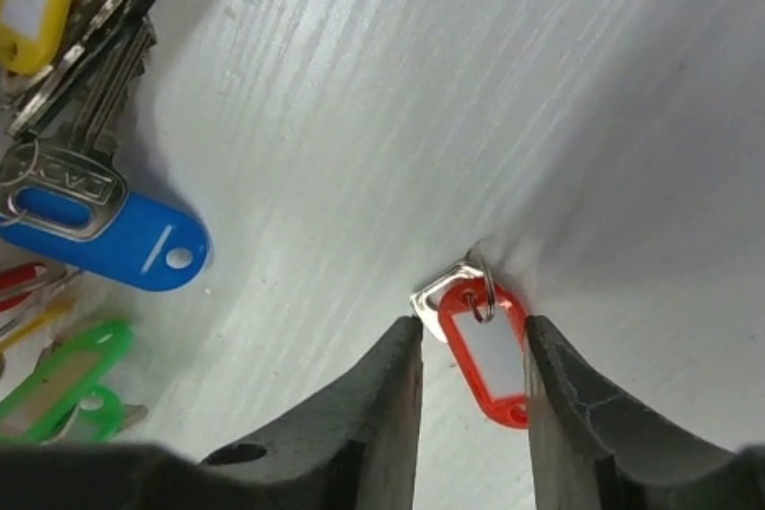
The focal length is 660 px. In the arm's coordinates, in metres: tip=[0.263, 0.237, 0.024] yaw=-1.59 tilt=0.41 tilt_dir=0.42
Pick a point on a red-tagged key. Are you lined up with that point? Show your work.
Red-tagged key: pixel (487, 351)
Where the gripper would land: (482, 297)
Offset right in the image ~ 0.000 m
Offset up in the image ~ -0.018 m
Image right, in the arm's axes = (cos(yaw), sin(yaw)) = (cos(-1.59), sin(-1.59)) = (-0.019, -1.000)
Image up, in the arm's axes = (-sin(yaw), cos(yaw)) = (1.000, -0.019)
Move = offset right * image right + offset up * image up = 0.000 * (-0.019, -1.000) + (-0.018) * (1.000, -0.019) = (-0.018, 0.000) m
New position = tip + move = (0.263, 0.237) + (-0.018, 0.000) = (0.245, 0.237) m
Distance to move = sqrt((-0.018)**2 + 0.000**2) = 0.018 m
Lined up (within 0.02 m)? 0.018 < 0.02, so yes
